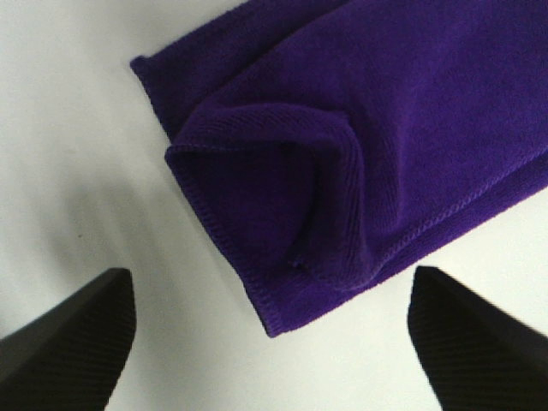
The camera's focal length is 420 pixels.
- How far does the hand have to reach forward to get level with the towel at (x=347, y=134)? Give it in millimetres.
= 66
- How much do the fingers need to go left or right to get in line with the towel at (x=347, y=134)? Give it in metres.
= 0.031 right
